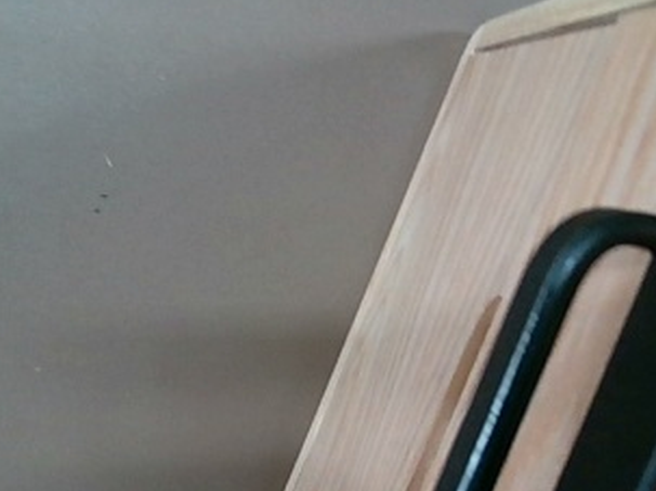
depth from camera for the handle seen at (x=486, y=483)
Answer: Around 150 mm.
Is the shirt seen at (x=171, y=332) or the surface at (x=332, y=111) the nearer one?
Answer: I can't find the shirt in this picture.
